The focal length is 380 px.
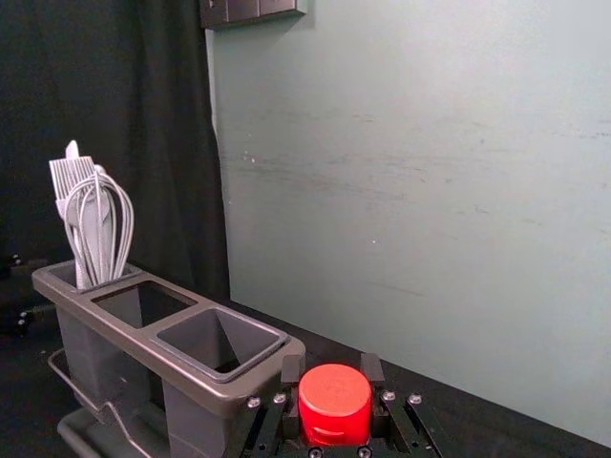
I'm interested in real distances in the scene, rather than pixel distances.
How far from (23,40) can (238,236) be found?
1.890ft

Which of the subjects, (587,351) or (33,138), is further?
(33,138)

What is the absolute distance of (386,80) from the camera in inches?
25.94

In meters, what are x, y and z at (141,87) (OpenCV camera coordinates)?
(-0.356, -0.312, 0.816)

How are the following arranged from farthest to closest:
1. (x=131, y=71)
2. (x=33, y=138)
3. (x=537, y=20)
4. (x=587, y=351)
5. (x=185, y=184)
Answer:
1. (x=185, y=184)
2. (x=131, y=71)
3. (x=33, y=138)
4. (x=587, y=351)
5. (x=537, y=20)

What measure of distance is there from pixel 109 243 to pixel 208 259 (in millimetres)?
688

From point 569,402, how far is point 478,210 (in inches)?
13.74

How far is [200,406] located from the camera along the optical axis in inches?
7.83

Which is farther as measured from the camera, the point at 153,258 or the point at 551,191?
the point at 153,258

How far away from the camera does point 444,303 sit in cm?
69.8

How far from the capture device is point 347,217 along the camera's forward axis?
772 millimetres

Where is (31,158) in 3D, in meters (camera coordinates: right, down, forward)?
(-0.540, -0.140, 0.734)

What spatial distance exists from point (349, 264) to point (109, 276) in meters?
0.562

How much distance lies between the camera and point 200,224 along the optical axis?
0.950 m

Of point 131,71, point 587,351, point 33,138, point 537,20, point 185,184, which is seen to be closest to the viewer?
point 537,20

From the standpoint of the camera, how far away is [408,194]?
0.687 m

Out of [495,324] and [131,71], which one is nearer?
[495,324]

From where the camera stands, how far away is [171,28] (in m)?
0.810

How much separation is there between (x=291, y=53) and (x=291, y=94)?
7.8 centimetres

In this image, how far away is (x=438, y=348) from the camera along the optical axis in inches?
28.62

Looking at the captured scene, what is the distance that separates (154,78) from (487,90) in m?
0.673

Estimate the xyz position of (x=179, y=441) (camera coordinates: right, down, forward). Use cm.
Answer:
(-7.6, 12.8, 22.6)

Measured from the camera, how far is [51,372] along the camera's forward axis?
1.384ft
